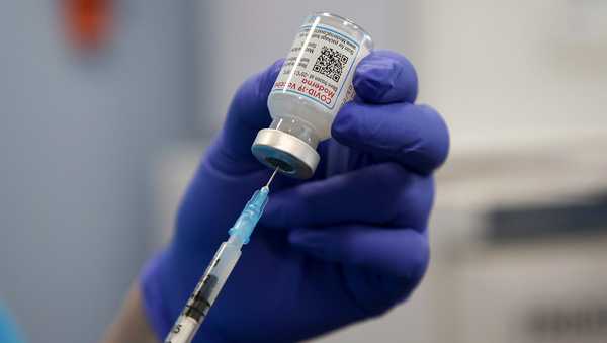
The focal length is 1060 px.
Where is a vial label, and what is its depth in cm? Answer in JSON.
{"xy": [321, 66], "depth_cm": 32.2}
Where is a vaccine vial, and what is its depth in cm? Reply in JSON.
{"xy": [310, 93], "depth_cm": 32.1}
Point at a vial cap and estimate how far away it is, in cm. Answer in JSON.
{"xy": [285, 153], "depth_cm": 32.2}
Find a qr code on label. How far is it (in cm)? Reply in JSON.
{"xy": [330, 63], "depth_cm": 32.4}
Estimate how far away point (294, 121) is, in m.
0.33
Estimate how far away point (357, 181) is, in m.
0.38
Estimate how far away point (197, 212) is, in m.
0.41
